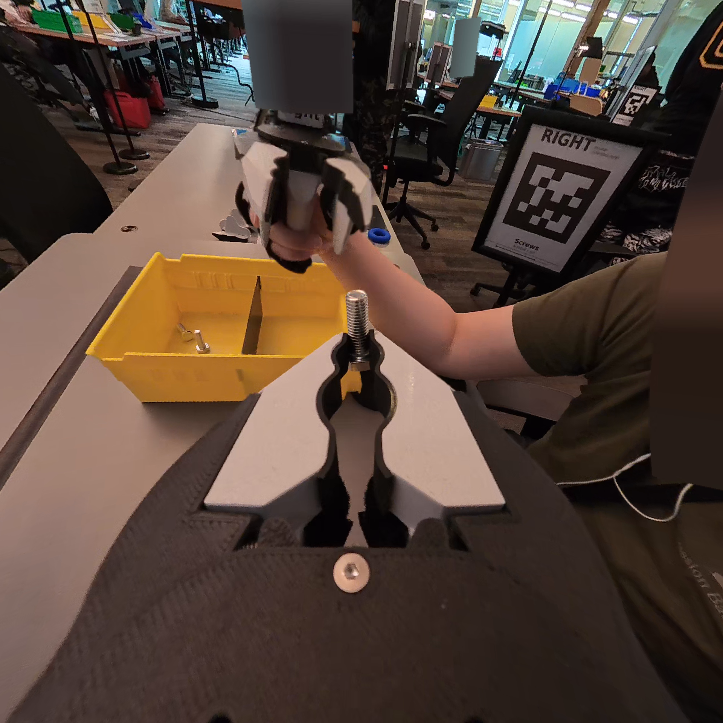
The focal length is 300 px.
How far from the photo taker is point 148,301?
1.376 ft

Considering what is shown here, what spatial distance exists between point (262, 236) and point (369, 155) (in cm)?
204.2

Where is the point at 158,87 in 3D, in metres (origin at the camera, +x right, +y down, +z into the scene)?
(-2.568, -3.469, 3.841)

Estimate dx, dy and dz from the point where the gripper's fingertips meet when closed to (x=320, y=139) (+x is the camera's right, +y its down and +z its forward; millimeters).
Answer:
(-34, -173, 103)

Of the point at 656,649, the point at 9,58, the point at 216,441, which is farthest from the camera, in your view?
the point at 9,58

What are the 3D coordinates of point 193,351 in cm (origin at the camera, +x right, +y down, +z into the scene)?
(-25.4, -1.4, 45.8)

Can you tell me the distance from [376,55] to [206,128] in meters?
0.930

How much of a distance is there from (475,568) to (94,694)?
0.181 ft

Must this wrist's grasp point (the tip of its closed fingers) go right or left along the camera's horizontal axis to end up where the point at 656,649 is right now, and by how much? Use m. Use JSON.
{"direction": "right", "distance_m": 0.281}

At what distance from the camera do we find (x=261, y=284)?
1.620ft

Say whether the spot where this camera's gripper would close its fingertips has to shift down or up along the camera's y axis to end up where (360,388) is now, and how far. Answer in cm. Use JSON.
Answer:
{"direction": "down", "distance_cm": 5.0}

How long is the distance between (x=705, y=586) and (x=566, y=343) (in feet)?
0.778

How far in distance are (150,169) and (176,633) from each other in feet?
12.160

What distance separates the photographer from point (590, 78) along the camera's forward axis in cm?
385.2

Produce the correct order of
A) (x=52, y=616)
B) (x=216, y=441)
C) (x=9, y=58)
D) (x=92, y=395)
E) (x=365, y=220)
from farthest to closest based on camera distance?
(x=9, y=58)
(x=92, y=395)
(x=52, y=616)
(x=365, y=220)
(x=216, y=441)

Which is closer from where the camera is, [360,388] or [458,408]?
[458,408]

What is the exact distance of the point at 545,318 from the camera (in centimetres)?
36.2

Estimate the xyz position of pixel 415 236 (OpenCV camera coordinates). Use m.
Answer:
(0.440, -1.028, 2.489)

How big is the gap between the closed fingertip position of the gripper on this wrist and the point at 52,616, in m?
0.351

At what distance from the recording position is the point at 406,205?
2451mm

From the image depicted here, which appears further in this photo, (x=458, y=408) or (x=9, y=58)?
(x=9, y=58)

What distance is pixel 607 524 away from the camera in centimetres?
34.0

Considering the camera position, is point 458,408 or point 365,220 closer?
point 458,408

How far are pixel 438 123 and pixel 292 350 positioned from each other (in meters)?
1.970

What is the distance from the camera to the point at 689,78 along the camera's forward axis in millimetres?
1135

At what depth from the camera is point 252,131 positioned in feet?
0.800

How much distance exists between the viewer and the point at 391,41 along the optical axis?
1.344m
